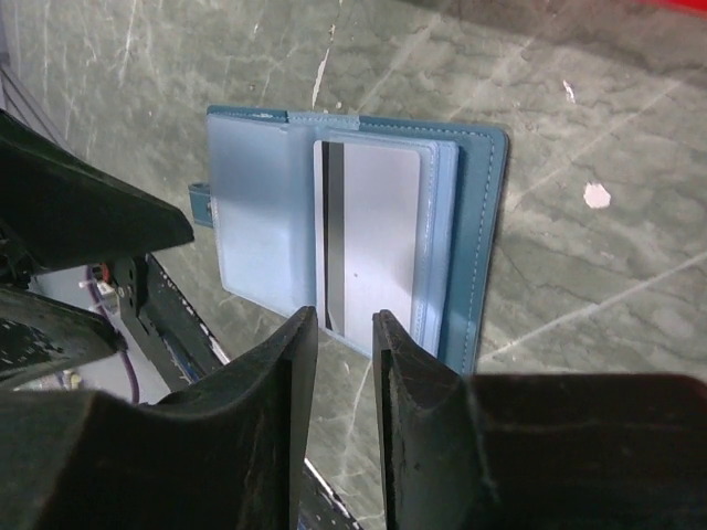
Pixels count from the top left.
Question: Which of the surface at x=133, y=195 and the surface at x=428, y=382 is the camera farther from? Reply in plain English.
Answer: The more distant is the surface at x=133, y=195.

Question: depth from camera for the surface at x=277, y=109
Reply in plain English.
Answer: The camera is 20.1 centimetres from the surface at x=277, y=109.

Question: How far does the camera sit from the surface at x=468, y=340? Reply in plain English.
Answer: Roughly 15.9 centimetres.

